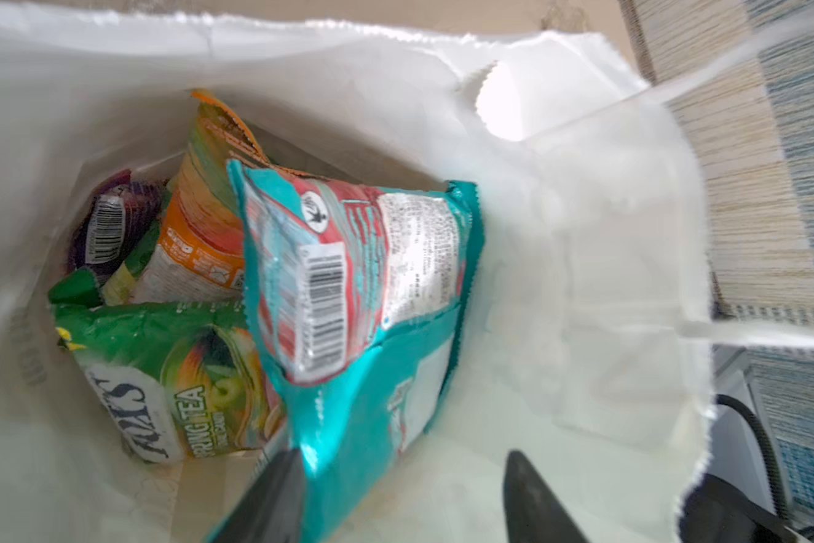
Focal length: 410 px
Q1. If the teal pouch located at (363, 257) tows the barcode located at (105, 229) behind it, which way is the pair heading in the image, left or right?
1) left
2) right
A1. 2) right

Q2. Exchanging the teal pouch located at (363, 257) with the barcode located at (105, 229), does the barcode located at (105, 229) travel toward the image's right or left side?
1) left
2) right
A2. 2) right

